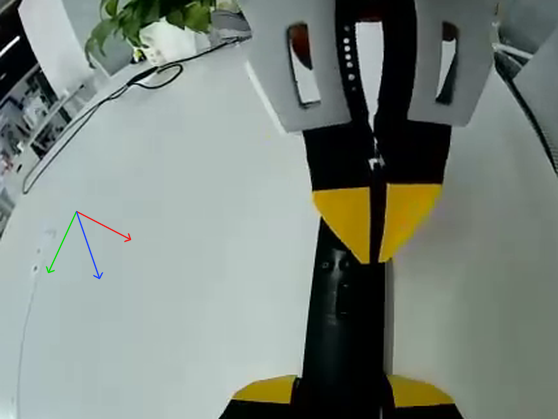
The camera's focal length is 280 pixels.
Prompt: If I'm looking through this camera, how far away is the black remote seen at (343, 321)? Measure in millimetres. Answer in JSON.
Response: {"estimate_mm": 126}

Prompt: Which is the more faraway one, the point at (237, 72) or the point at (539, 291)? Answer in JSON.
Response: {"estimate": "point at (237, 72)"}

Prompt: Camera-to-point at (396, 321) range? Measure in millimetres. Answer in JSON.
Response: {"estimate_mm": 126}

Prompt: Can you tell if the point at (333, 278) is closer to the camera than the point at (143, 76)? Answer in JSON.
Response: {"estimate": true}

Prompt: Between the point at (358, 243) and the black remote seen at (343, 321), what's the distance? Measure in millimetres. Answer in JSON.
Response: {"estimate_mm": 41}

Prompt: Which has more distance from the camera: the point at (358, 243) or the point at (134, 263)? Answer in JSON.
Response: {"estimate": "point at (134, 263)"}

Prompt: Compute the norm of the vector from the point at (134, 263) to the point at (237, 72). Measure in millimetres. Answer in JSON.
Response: {"estimate_mm": 308}

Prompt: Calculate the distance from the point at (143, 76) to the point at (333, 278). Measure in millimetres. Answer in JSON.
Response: {"estimate_mm": 677}

